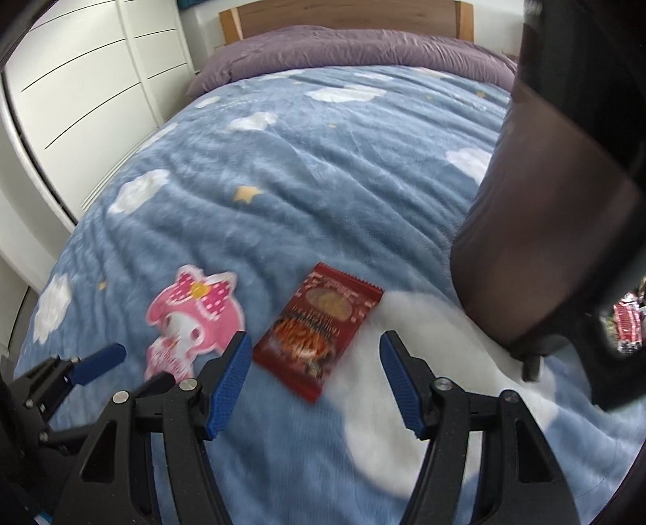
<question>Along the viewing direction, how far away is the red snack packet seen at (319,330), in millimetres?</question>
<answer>159 millimetres.</answer>
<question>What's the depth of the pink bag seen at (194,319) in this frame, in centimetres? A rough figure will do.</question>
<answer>18 centimetres.</answer>
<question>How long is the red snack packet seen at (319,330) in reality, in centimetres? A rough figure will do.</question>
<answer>9 centimetres.</answer>
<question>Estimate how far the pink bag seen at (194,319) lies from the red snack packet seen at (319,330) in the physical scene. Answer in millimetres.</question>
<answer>99 millimetres.</answer>
